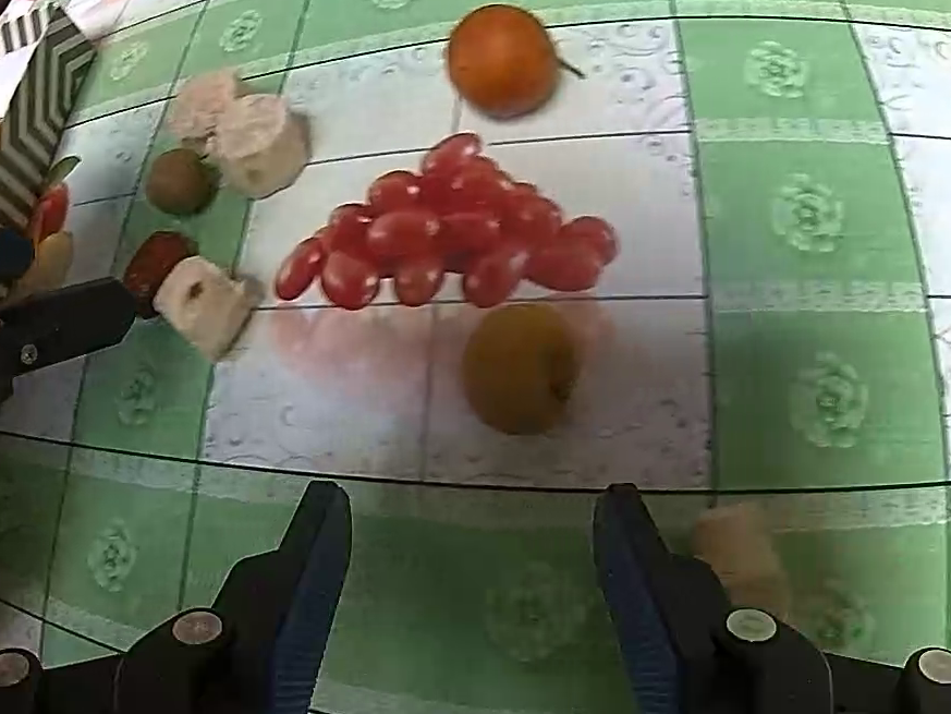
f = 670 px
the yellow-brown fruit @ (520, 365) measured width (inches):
1.0
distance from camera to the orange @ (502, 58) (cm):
16.5
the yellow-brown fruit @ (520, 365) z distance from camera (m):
0.139
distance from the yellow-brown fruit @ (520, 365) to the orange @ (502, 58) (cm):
8.2
